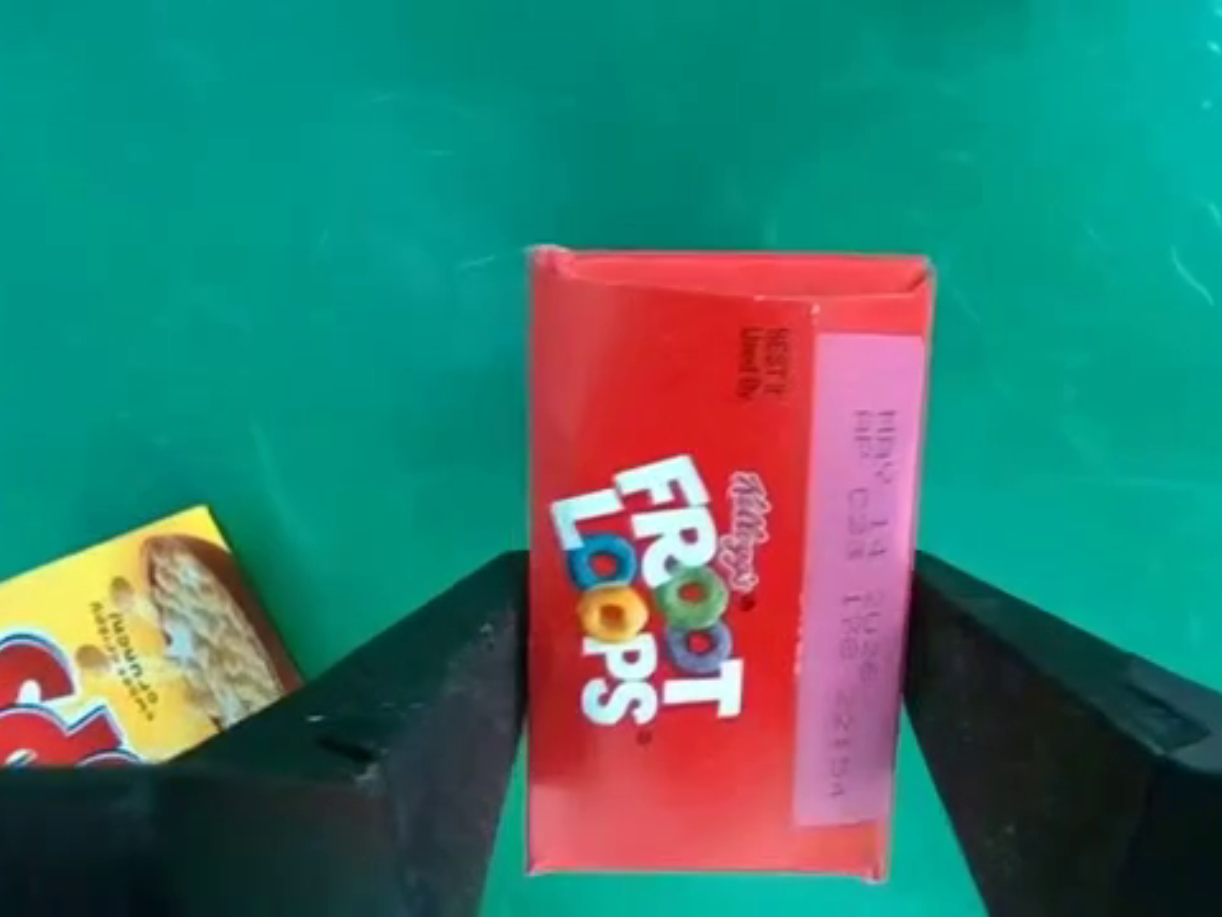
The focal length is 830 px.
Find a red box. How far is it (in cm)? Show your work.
Position in the image: (734, 365)
Endpoints: (716, 869), (732, 255)
Span in pixels = √((732 - 716)² + (869 - 255)²) = 614 px
Real span ≈ 6.9 cm
Distance from the camera = focal length × real span / span in pixels = 830 × 6.9 / 614 = 9.3 cm
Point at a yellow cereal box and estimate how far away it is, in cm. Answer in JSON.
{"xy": [92, 663], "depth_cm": 15.3}
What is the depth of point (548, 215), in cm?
20.1
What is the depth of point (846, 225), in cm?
20.2
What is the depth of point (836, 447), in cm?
8.8
